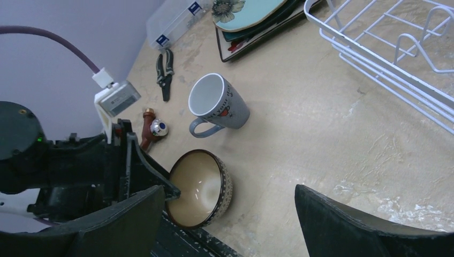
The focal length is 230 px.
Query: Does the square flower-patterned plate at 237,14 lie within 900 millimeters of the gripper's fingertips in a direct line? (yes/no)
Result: yes
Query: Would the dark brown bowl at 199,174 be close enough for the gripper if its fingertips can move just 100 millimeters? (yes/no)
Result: no
